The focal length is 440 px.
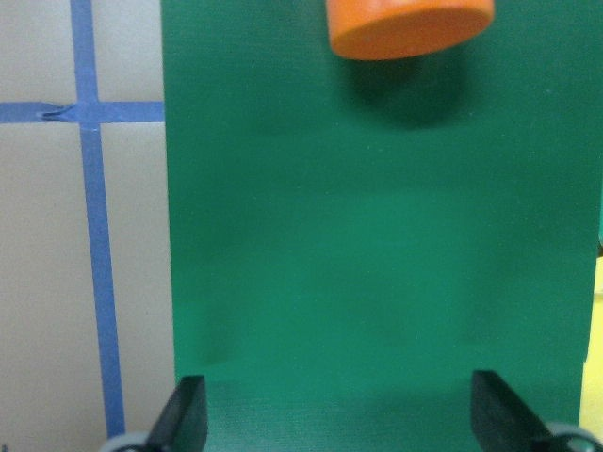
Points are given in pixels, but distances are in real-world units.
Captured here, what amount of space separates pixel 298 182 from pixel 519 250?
80mm

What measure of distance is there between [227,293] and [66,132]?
0.13 m

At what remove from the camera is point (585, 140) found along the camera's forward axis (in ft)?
0.48

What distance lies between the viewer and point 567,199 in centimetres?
15.0

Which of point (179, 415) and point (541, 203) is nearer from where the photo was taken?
point (179, 415)

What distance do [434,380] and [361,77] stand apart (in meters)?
0.11

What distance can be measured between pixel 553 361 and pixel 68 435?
9.40 inches

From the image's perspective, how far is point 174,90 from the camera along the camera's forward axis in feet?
0.47

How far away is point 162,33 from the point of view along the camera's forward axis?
141 mm

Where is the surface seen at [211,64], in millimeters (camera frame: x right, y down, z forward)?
(-30, -53, 143)

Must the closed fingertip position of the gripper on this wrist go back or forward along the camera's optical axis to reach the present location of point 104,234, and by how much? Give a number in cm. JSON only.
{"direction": "forward", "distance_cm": 6.1}

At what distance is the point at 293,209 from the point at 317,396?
0.07 metres

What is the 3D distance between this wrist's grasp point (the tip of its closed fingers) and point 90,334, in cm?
14.0

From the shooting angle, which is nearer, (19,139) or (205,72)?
(205,72)

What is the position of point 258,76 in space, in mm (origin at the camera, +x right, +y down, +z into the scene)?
(-15, -49, 144)

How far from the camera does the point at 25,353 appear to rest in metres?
0.23

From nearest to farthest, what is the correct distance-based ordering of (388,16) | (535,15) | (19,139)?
1. (388,16)
2. (535,15)
3. (19,139)

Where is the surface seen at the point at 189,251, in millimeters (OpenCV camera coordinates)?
(-39, 9, 150)

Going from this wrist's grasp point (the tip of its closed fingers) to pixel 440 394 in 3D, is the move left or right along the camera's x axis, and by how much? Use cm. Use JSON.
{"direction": "right", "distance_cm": 3.7}

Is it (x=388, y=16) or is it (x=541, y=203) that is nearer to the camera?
(x=388, y=16)

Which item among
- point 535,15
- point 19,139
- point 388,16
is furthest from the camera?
point 19,139

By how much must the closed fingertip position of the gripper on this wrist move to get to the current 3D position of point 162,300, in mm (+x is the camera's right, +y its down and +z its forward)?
(-84, -19, 65)

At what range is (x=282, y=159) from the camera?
0.15 m

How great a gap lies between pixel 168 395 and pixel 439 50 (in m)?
0.21

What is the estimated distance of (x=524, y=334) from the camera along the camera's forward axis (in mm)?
155

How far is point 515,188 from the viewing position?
0.15m

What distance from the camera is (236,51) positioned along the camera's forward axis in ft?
0.47
